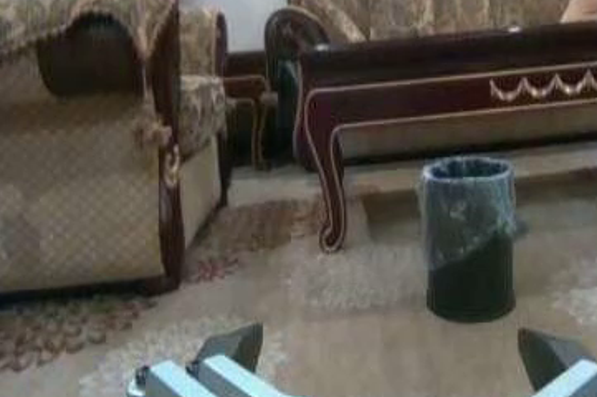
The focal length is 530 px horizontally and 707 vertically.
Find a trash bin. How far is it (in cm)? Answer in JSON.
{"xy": [465, 191], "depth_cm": 121.8}
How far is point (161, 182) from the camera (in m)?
1.516
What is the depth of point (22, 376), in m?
1.201
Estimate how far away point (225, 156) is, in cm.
237.0
